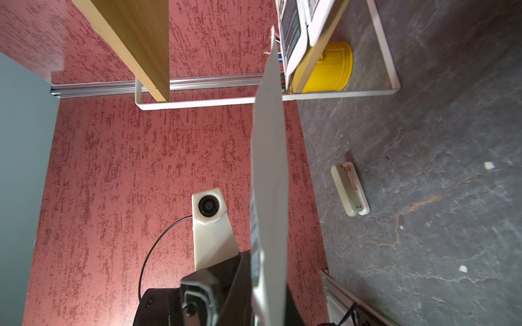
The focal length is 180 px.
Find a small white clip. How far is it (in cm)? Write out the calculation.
Position in the image: (350, 188)
Opposite edges: (338, 193), (361, 185)
Span in pixels = sqrt((361 - 338)**2 + (193 - 185)**2) = 24 px
True span ~ 4.7 cm
Depth = focal length * true span / span in pixels = 180 * 4.7 / 24 = 35.2 cm
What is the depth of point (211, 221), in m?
0.20
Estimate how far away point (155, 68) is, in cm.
19.5
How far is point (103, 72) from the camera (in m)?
0.68
